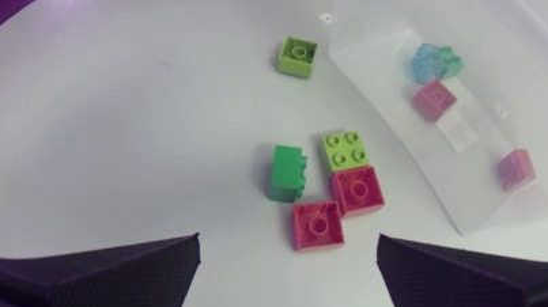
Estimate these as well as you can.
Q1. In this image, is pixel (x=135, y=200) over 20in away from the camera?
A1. no

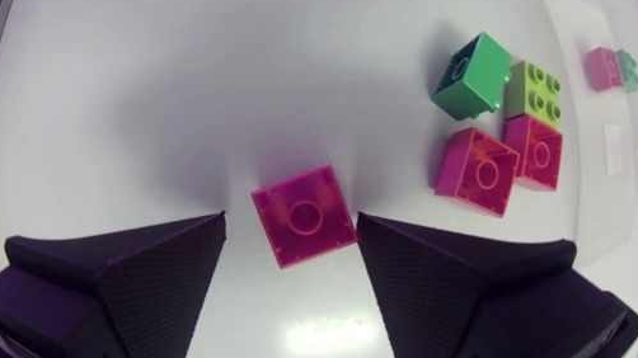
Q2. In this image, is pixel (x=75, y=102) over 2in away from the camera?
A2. yes

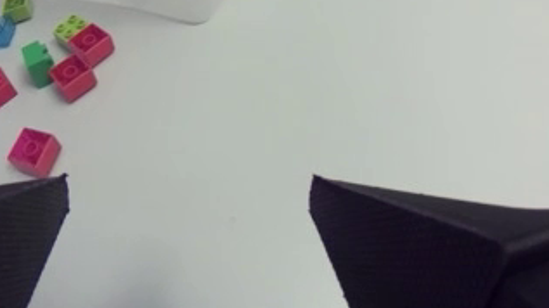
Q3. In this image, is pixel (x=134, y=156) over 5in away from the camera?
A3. yes

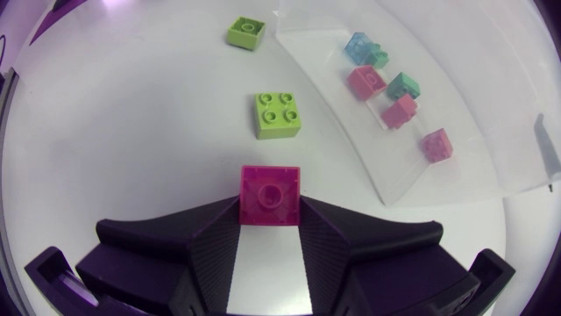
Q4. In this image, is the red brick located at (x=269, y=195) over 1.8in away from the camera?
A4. yes

